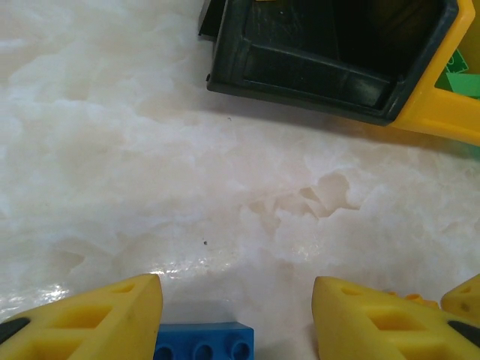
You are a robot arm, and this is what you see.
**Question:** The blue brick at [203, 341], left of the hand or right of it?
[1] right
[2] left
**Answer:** [2]

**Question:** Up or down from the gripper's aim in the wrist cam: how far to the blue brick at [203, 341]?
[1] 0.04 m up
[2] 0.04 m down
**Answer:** [2]

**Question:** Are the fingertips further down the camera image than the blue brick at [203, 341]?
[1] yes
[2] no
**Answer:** [2]

